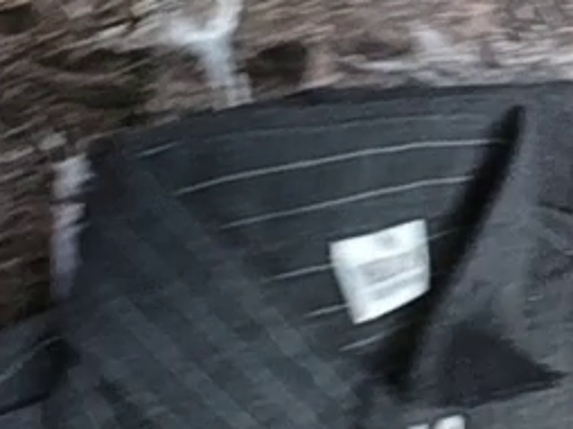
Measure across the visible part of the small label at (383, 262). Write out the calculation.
True size ≈ 2.2 cm
Edges: (375, 233), (396, 307)
Size in the image = sqrt((396 - 375)^2 + (307 - 233)^2) = 77 px
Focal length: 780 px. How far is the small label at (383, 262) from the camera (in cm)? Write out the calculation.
Depth = focal length * true size / size in the image = 780 * 2.2 / 77 = 22.3 cm
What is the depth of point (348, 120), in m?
0.21
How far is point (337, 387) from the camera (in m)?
0.19
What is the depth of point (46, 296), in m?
0.20
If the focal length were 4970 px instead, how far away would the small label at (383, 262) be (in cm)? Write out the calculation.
Depth = focal length * true size / size in the image = 4970 * 2.2 / 77 = 142.0 cm
